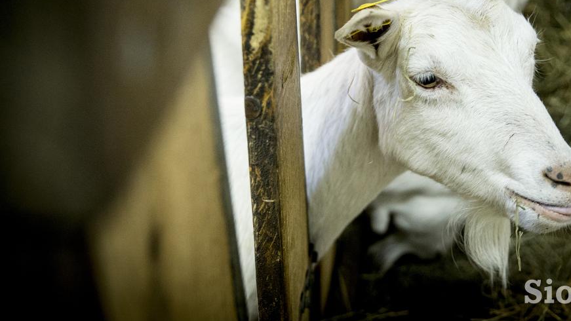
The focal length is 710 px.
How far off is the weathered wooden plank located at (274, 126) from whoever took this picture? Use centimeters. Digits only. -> 62.2
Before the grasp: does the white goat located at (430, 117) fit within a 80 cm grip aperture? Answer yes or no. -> yes
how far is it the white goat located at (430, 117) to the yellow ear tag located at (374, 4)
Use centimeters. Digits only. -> 13.1
